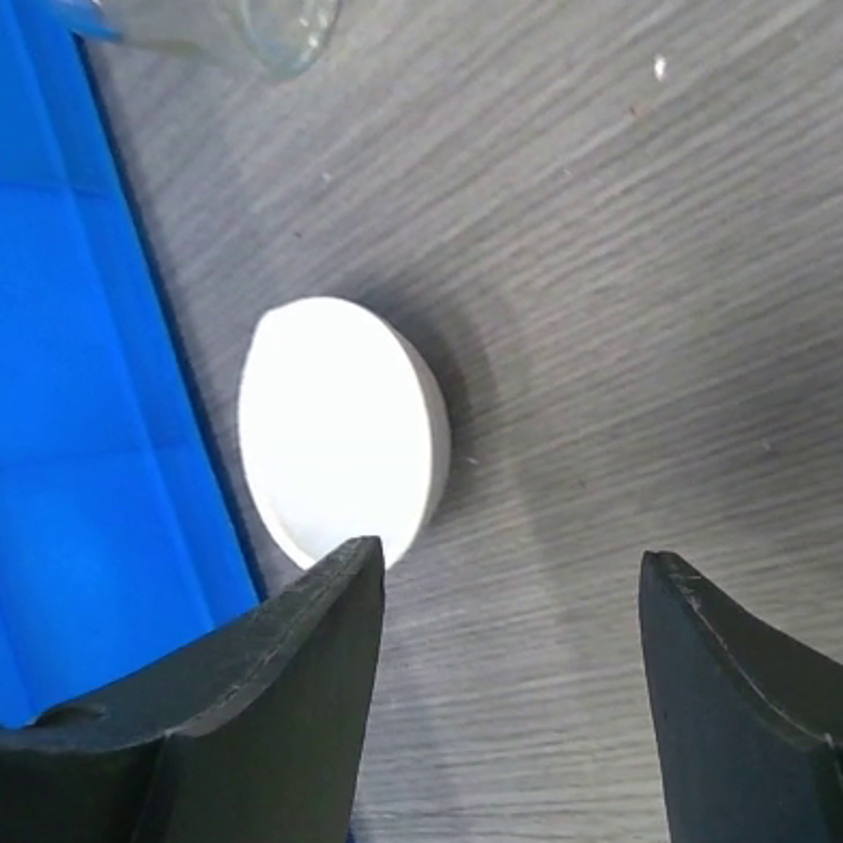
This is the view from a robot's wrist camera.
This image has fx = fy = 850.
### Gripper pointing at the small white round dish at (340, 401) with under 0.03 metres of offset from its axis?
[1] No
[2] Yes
[1]

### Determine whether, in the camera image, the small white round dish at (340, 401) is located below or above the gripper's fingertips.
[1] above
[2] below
[1]

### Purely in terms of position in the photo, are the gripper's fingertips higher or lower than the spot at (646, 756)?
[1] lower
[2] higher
[2]

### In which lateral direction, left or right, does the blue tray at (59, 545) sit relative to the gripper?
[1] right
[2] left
[2]

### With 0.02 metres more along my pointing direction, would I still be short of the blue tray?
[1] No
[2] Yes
[2]

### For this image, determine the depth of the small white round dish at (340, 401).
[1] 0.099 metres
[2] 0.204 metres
[2]

